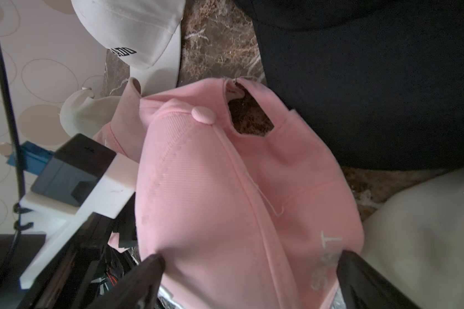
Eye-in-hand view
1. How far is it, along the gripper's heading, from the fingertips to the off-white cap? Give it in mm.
197 mm
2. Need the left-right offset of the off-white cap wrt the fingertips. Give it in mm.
Left: 143 mm
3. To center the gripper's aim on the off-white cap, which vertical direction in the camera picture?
Up
